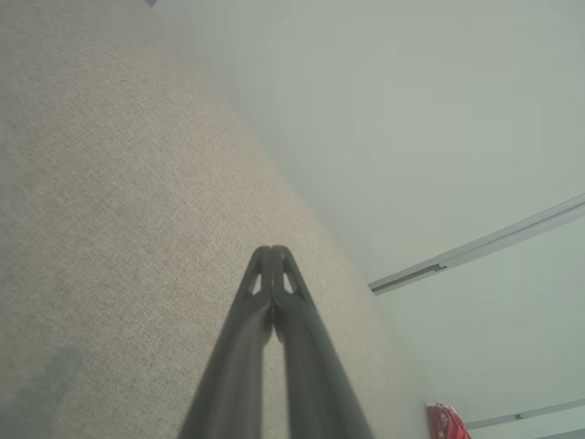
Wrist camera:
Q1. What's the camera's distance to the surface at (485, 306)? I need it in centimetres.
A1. 99

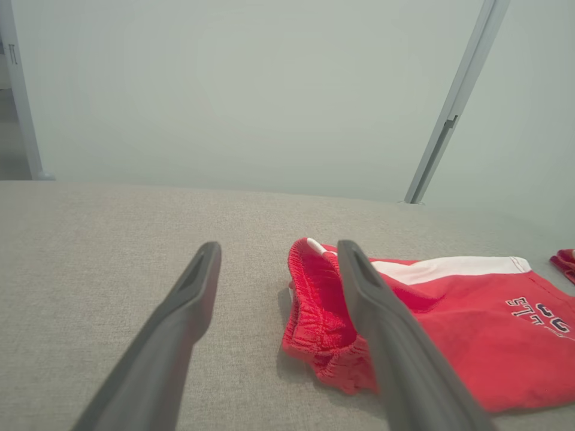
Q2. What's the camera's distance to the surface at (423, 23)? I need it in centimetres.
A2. 67

